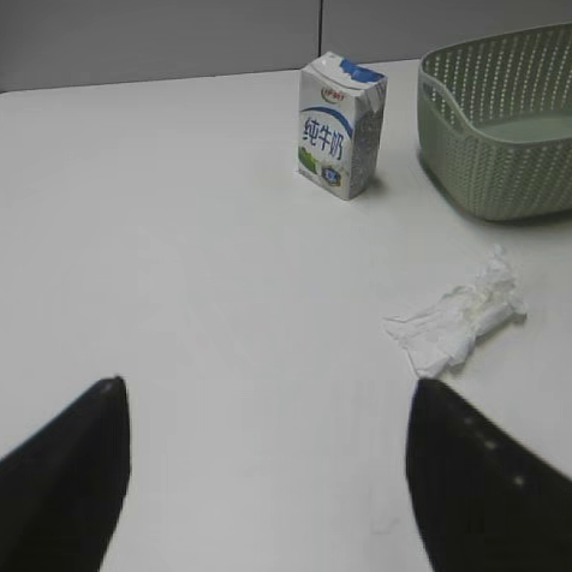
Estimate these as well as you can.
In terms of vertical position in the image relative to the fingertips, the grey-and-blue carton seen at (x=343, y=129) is further up.
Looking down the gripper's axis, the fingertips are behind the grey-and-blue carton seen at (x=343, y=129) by 15 in.
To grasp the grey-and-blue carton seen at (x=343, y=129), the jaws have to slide right.
